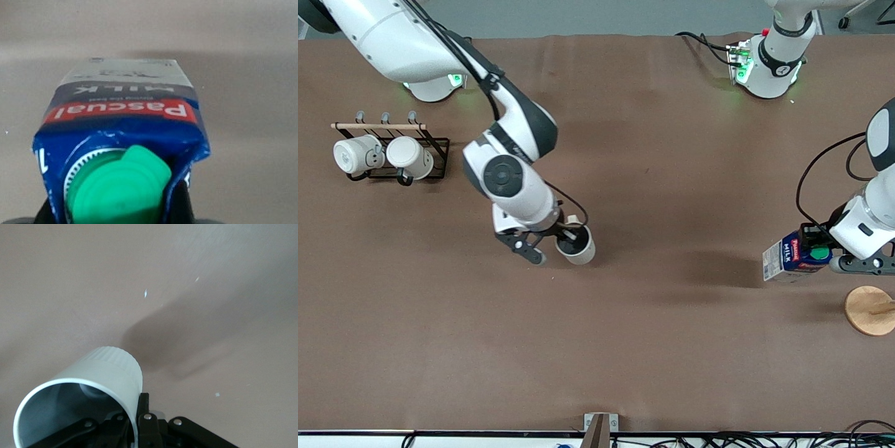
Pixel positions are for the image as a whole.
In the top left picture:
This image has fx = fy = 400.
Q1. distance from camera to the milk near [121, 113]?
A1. 14.0 centimeters

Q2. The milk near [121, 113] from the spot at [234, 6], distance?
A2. 30.1 centimeters

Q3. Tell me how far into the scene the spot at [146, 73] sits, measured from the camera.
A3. 18.8 centimeters

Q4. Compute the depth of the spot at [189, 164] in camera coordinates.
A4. 13.3 centimeters

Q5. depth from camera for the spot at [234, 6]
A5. 40.2 centimeters

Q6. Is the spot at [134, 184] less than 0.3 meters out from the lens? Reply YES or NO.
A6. YES

